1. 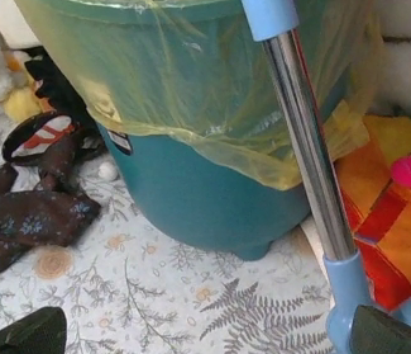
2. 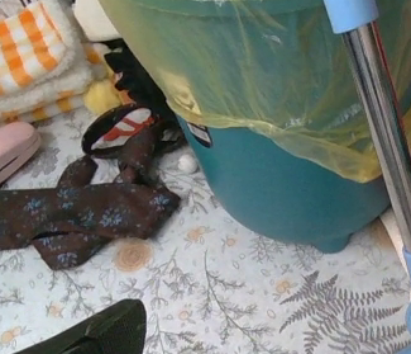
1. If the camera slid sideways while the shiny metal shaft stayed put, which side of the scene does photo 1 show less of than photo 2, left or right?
Left
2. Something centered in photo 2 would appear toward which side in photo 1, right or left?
Left
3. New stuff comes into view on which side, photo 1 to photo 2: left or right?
Left
